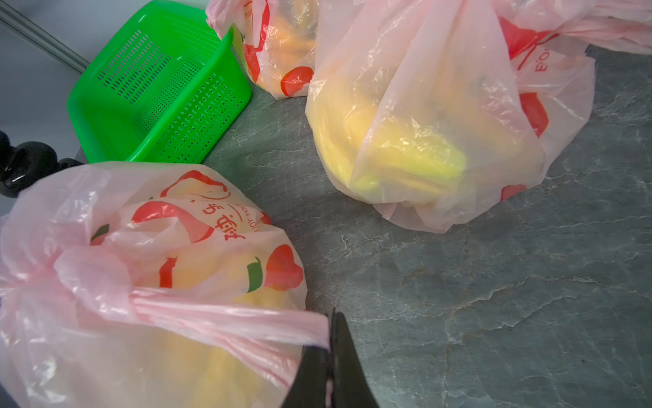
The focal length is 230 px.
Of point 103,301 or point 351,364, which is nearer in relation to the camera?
point 351,364

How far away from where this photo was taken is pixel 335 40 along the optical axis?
201mm

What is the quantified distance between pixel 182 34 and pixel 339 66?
0.462 meters

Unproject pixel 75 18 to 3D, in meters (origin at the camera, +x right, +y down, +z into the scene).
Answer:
(-0.601, -0.398, 0.541)

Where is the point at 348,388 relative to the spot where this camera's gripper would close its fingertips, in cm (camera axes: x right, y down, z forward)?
(0.5, 0.1, -2.9)

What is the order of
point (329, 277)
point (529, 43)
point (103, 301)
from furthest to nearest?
point (329, 277) → point (529, 43) → point (103, 301)

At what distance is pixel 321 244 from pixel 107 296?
0.184 meters

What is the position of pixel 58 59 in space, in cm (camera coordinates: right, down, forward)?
(-69.4, -33.1, 58.5)

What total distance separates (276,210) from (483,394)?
254 millimetres

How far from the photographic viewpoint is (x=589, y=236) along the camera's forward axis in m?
0.181

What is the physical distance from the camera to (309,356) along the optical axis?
7.7 centimetres

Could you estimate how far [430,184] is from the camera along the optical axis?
0.158m

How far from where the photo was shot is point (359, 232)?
0.248 metres

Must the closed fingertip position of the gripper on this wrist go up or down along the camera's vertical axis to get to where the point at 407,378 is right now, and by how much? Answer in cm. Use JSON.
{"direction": "down", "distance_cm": 9.1}

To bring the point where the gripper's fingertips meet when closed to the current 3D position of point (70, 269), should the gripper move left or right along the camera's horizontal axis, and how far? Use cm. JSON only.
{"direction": "left", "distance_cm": 11.6}

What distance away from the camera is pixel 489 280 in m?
0.194

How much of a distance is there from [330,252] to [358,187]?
0.087m

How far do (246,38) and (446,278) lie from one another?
0.353 metres

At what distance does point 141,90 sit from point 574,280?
76.2 cm

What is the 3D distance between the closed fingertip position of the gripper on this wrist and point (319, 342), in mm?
15

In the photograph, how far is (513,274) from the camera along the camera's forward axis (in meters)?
0.190

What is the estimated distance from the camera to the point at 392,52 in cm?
15.7

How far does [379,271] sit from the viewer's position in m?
0.228

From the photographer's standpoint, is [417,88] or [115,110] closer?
[417,88]

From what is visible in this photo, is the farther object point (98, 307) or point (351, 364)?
point (98, 307)

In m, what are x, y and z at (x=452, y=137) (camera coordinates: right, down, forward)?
(0.074, -0.033, 0.135)

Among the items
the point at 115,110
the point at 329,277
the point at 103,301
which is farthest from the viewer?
the point at 115,110
